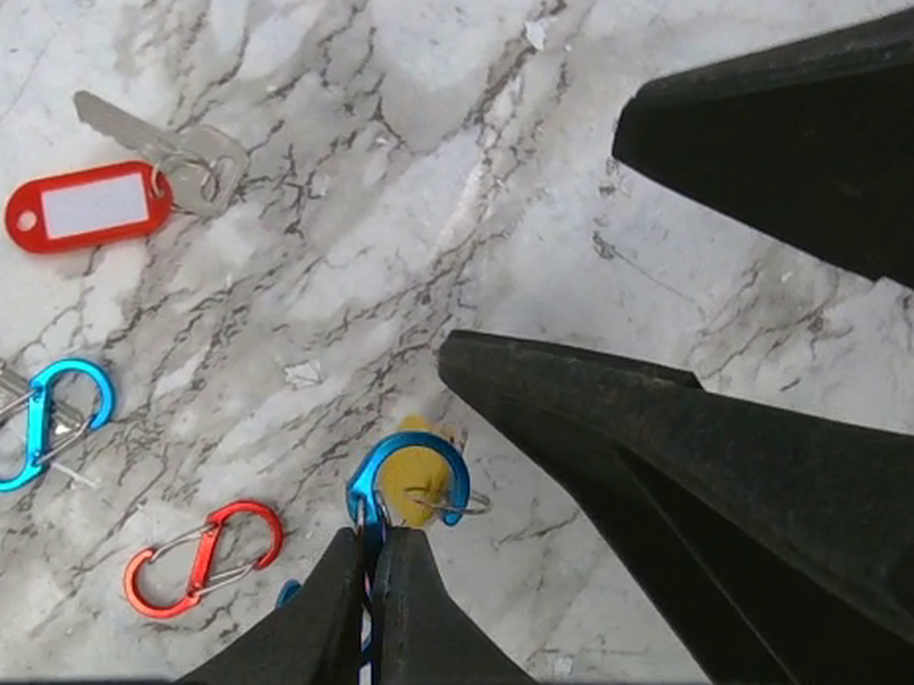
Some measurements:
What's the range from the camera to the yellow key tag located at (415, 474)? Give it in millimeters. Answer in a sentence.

The camera sees the yellow key tag located at (415, 474) at a depth of 153 millimeters.

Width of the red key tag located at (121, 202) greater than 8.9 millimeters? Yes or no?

yes

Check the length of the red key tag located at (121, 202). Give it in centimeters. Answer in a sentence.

The actual length of the red key tag located at (121, 202) is close to 4.8 centimeters.

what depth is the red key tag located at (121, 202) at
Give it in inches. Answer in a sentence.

Seen from the camera, the red key tag located at (121, 202) lies at a depth of 8.8 inches.

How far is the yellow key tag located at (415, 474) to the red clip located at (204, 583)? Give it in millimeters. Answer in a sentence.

Going straight from the yellow key tag located at (415, 474) to the red clip located at (204, 583) covers 110 millimeters.

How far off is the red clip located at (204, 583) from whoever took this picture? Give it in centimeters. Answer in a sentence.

Measured from the camera, the red clip located at (204, 583) is 23.5 centimeters away.

